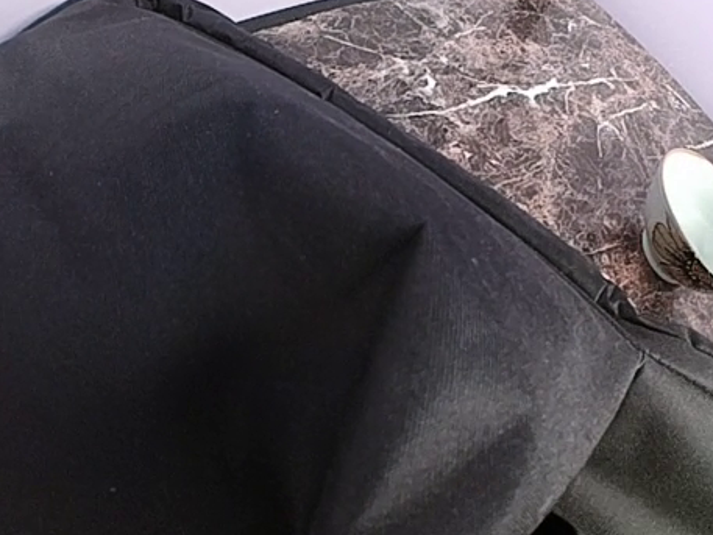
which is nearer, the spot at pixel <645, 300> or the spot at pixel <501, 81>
The spot at pixel <645, 300>.
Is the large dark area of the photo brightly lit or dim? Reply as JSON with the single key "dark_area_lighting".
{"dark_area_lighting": "dim"}
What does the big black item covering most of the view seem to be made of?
It seems to be made of fabric.
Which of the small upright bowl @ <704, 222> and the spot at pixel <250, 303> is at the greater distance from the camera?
The small upright bowl @ <704, 222>.
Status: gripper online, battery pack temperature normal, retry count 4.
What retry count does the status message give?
The retry count is 4.
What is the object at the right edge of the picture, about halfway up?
It is a small cup or bowl with a pale green inside and a dark pattern on its outside.
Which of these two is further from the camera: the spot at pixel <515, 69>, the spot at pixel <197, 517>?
The spot at pixel <515, 69>.
